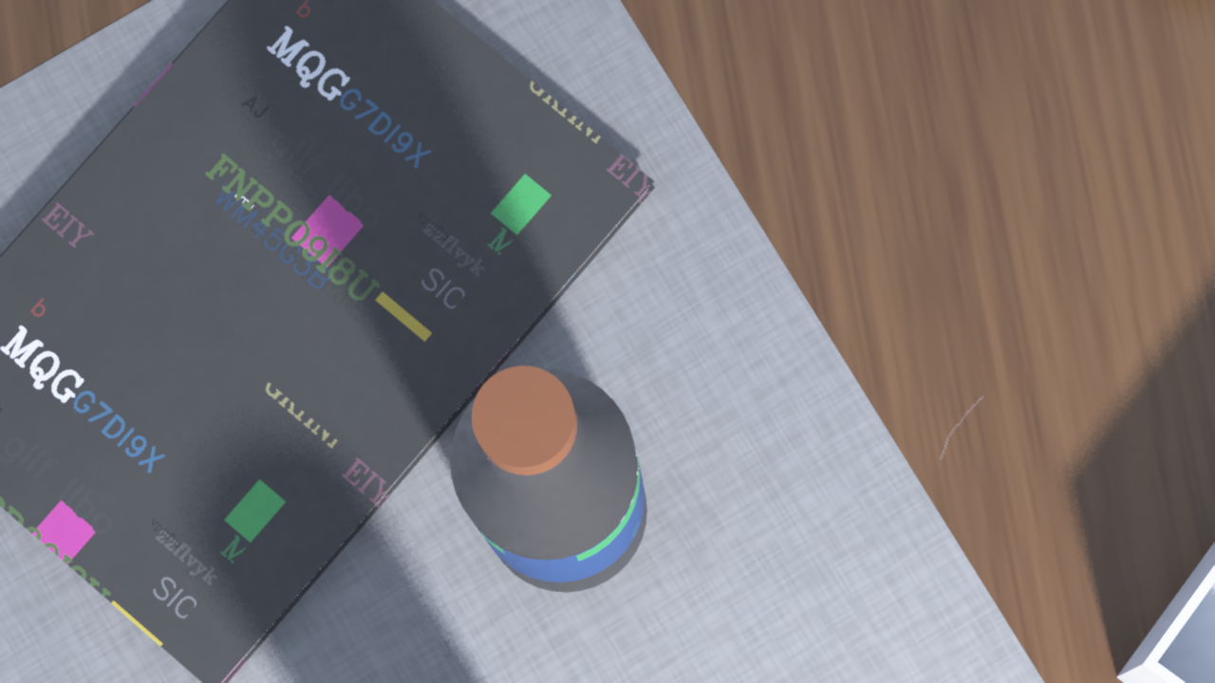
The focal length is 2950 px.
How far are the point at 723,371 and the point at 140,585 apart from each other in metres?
0.23

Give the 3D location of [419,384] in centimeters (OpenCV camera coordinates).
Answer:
(-6.9, 1.6, 108.7)

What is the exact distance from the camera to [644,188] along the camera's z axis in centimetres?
109.6

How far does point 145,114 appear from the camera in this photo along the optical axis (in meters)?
1.11

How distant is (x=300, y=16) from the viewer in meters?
1.11

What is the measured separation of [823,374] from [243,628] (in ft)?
0.76

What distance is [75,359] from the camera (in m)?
1.09

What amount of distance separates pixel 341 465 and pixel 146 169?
5.31 inches

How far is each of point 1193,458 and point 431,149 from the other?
11.96 inches

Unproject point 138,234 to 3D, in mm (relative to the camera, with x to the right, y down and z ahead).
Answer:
(-175, -40, 1101)

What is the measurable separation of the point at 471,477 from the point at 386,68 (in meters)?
0.23

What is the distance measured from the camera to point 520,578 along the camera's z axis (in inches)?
42.51

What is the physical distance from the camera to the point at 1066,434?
3.562 feet

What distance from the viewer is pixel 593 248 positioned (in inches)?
43.03

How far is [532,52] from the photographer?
111.9 centimetres

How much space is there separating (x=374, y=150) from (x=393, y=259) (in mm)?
42

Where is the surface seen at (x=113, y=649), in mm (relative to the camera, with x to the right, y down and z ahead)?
(-182, 113, 1086)

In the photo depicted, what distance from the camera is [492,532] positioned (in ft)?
3.10
